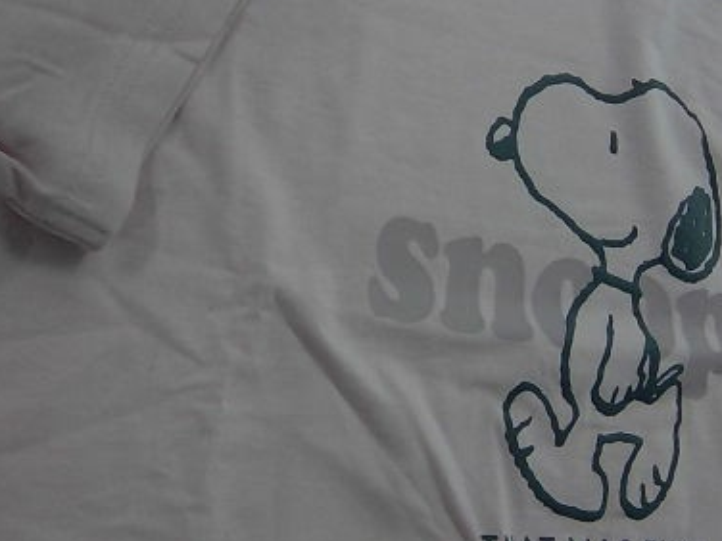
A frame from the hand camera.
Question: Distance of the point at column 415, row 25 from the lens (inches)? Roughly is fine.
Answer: 12 inches from the camera.

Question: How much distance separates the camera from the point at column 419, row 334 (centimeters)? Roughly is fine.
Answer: Close to 30 centimeters.

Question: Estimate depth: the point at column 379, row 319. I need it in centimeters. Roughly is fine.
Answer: Approximately 30 centimeters.

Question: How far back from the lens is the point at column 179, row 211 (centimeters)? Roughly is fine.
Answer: Around 26 centimeters.

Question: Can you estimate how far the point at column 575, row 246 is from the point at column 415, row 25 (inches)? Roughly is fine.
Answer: Looks like 4 inches.

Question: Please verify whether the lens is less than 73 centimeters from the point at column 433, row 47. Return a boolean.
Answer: True

